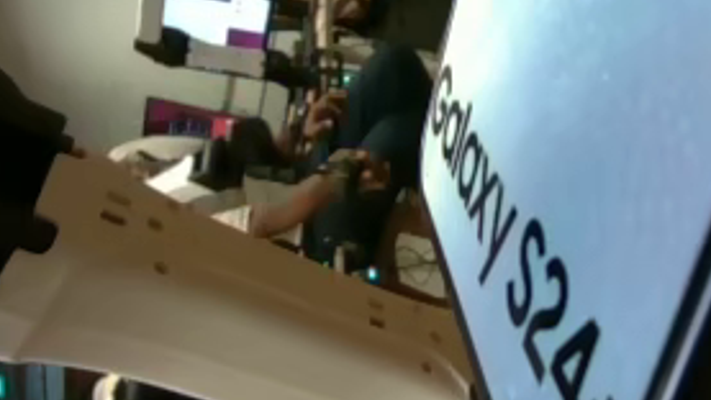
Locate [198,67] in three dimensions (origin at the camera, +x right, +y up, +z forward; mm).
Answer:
(-645, 566, 3781)

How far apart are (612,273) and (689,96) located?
1.2 centimetres

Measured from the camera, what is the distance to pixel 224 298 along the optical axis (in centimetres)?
30.4

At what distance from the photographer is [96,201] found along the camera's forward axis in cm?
30.1

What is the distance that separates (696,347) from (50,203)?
0.27 m

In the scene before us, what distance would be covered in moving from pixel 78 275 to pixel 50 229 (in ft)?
0.06

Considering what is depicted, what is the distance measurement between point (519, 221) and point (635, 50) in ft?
0.07

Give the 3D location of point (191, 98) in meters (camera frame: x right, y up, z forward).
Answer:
(-0.770, 0.494, 4.304)

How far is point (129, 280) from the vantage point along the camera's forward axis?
0.29 meters

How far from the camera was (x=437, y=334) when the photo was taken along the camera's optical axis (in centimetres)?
35.2

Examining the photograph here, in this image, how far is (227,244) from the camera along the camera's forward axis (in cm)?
32.4

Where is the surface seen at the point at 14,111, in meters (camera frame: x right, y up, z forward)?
(-0.110, 0.029, 0.304)

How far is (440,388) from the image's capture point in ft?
1.09

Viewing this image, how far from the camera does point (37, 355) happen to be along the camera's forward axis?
0.30 meters

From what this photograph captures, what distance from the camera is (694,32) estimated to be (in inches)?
1.73

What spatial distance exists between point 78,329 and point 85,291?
0.02 meters

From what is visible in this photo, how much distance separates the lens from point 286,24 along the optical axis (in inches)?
142.95

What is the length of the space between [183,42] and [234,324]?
3.58 metres
